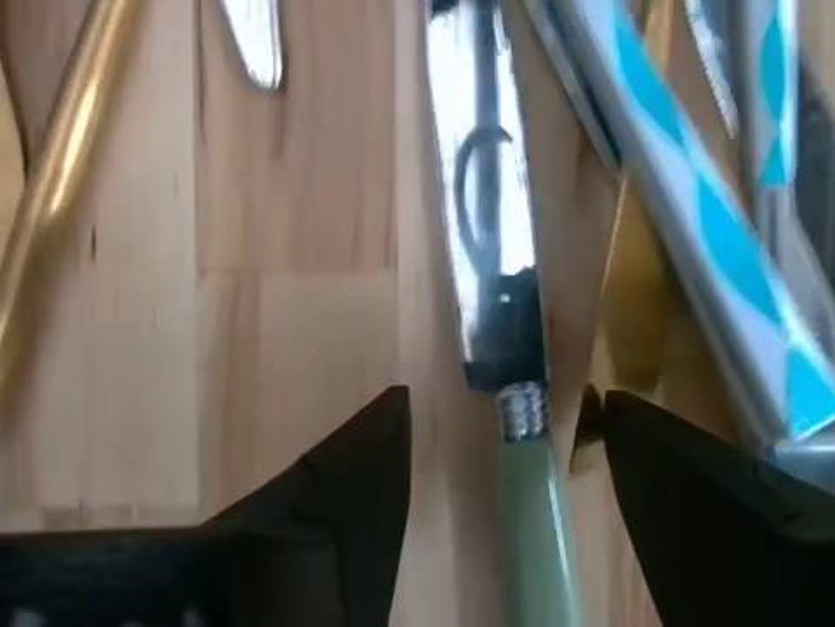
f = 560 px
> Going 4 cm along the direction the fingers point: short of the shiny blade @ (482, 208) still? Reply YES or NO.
NO.
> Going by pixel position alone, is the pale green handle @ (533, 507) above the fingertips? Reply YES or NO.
NO.
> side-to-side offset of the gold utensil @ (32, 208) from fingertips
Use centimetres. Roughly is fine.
10 cm left to line up with the gold utensil @ (32, 208).
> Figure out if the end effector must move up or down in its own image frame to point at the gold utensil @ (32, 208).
Go up.
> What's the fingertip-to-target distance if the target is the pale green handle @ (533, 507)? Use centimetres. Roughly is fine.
Looks like 2 cm.
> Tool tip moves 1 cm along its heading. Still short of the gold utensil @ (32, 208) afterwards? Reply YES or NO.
YES.
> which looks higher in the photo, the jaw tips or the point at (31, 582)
The jaw tips are higher in the photo.
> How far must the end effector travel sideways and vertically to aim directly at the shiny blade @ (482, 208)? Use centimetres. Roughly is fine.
Jog 1 cm left and 4 cm up.
